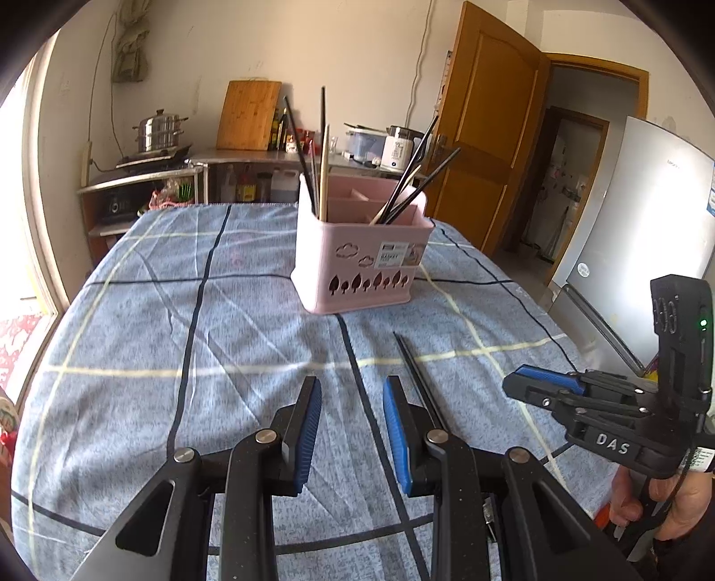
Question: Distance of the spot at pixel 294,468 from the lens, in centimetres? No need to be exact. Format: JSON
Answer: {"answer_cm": 7}

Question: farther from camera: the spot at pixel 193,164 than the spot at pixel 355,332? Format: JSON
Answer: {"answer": true}

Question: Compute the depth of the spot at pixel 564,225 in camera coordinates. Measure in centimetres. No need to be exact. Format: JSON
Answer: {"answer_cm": 292}

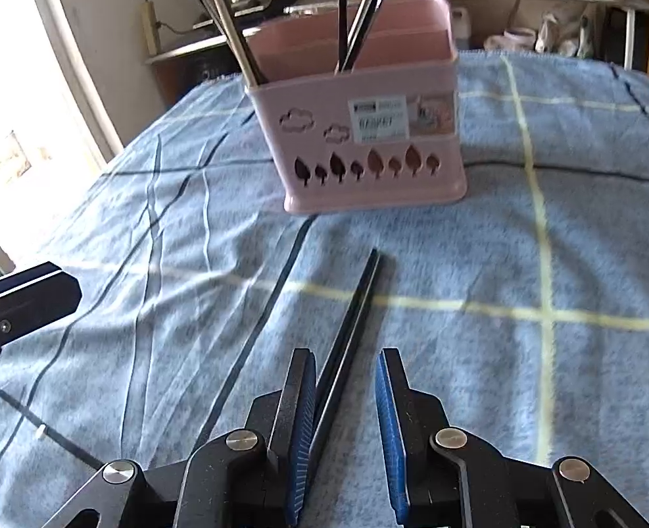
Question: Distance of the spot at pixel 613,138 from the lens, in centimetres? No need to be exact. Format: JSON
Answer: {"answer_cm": 30}

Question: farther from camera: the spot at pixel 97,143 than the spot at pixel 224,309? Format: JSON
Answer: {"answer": true}

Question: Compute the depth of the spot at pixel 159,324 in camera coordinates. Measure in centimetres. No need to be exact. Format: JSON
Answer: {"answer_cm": 27}

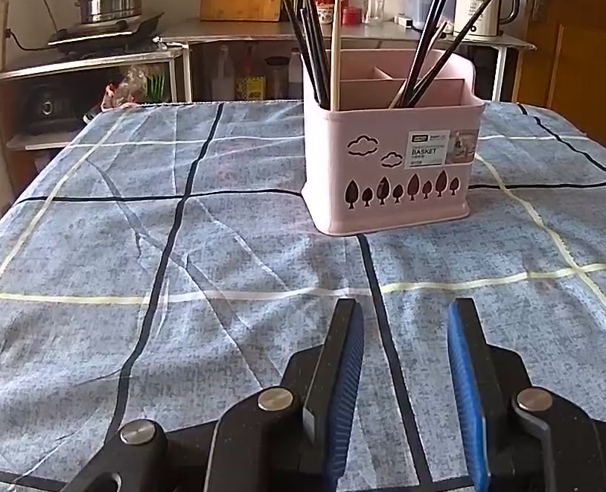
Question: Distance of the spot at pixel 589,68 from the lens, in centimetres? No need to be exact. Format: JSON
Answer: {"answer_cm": 138}

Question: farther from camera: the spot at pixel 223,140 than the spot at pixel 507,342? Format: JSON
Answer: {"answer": true}

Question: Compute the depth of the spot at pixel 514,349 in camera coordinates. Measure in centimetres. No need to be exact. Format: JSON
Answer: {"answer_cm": 27}

